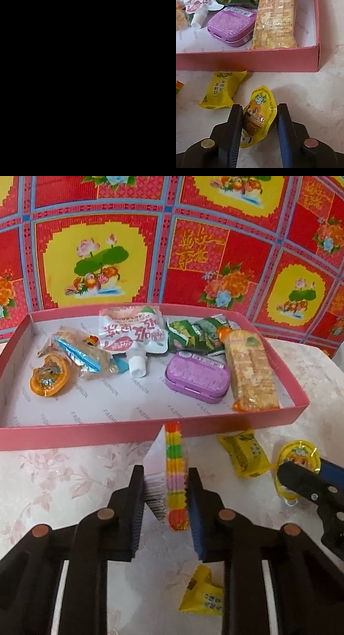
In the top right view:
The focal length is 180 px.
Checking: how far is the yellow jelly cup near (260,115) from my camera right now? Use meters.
approximately 0.109 m
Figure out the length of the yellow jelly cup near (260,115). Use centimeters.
approximately 3.8 cm
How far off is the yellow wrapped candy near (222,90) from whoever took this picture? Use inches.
approximately 5.3 in
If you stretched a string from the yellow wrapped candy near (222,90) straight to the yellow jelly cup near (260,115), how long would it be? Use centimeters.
approximately 4.1 cm
